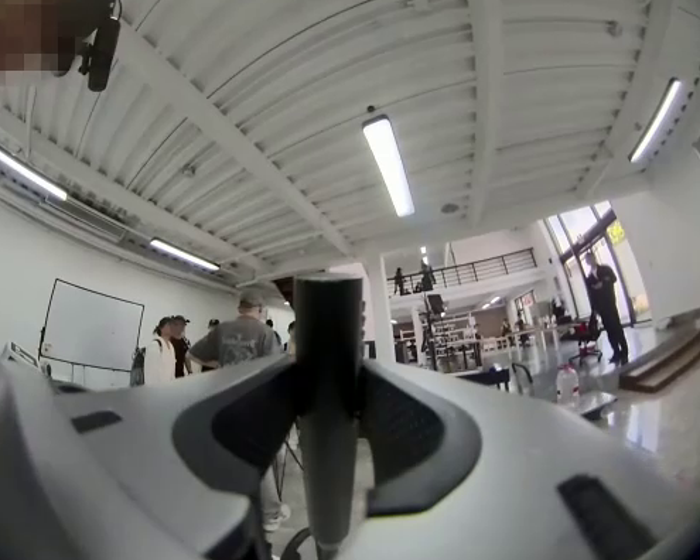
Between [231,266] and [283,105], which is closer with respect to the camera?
[283,105]

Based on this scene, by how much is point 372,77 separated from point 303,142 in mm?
775

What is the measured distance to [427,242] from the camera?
310.0 centimetres

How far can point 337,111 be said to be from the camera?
50.75 inches

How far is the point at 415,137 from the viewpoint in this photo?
1580mm

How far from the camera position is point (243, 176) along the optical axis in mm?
1822

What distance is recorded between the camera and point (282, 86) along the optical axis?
1042 millimetres

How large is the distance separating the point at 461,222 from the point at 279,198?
8.530 feet

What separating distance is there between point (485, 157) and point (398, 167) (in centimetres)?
89.1

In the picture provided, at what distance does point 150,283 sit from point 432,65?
192.20 inches

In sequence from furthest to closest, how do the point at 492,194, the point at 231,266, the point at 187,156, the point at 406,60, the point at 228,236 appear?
the point at 231,266 → the point at 228,236 → the point at 492,194 → the point at 187,156 → the point at 406,60

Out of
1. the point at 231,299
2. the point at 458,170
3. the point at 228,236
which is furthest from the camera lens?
the point at 231,299

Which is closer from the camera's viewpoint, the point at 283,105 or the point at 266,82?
the point at 266,82

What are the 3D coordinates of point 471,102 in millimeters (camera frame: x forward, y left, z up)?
(1222, -1004, 1345)

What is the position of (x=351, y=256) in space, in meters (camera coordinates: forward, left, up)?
(3.462, -0.025, 0.379)

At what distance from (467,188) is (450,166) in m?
0.515

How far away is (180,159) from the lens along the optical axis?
4.703ft

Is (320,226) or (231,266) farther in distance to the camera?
(231,266)

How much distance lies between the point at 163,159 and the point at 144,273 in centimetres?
262.1

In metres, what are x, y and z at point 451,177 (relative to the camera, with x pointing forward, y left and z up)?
(2.087, -1.153, 1.099)

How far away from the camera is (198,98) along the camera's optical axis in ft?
3.053

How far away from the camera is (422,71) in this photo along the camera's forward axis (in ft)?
3.303

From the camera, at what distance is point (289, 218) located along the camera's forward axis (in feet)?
8.708
